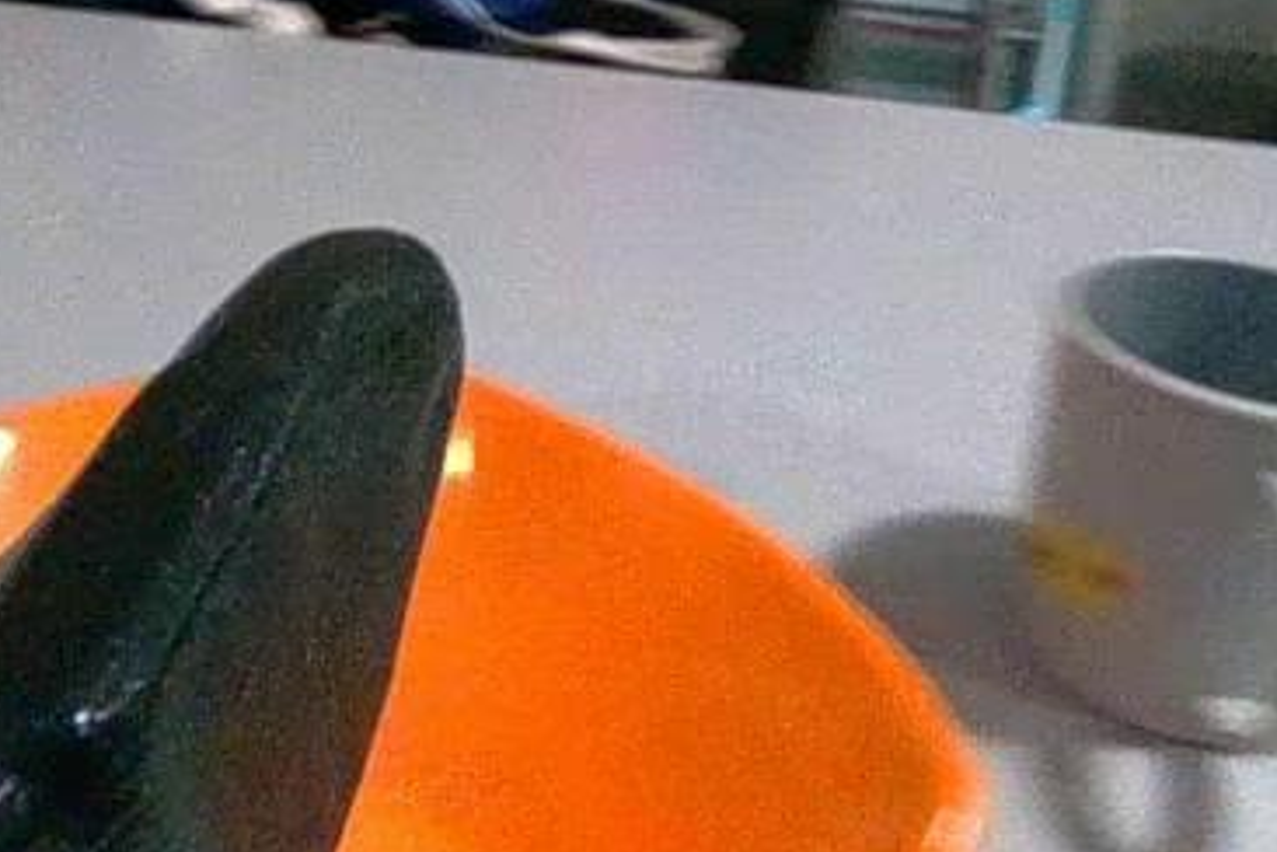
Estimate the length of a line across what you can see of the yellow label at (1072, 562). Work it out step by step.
Actual size ≈ 2.4 cm
Edge pixels: (1035, 524), (1116, 606)
Size in pixels = √((1116 − 1035)² + (606 − 524)²) = 115 px
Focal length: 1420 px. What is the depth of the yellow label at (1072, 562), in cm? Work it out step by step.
Distance = focal length × actual size / size in pixels = 1420 × 2.4 / 115 = 29.6 cm
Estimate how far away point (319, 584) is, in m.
0.072
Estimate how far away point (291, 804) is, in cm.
7.0
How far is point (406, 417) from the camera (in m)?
0.087
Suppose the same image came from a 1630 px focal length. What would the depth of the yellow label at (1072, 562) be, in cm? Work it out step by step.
Distance = focal length × actual size / size in pixels = 1630 × 2.4 / 115 = 34.0 cm
